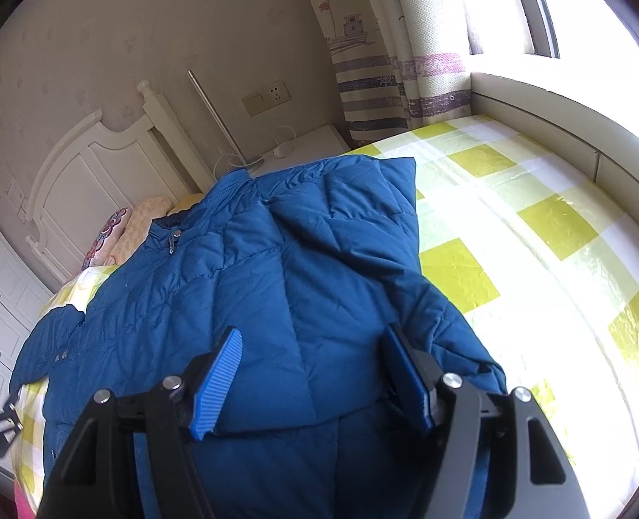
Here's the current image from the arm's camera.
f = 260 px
Of the pair the blue quilted jacket at (270, 274) and the nightstand at (309, 143), the one farther out is the nightstand.
Of point (230, 86) and point (333, 456), the one nearer the lens is point (333, 456).
The straight-line distance between point (331, 235) and the blue quilted jacket at (270, 274) is 2 inches.
Point (334, 414) lies at roughly 4 inches from the camera.
The depth of point (364, 111) minus the depth of point (491, 339) comes out to 21 inches.
The camera is separated from point (320, 291) by 6 inches.
Straight-line distance, point (320, 291) to the nightstand at (309, 143): 32 inches.
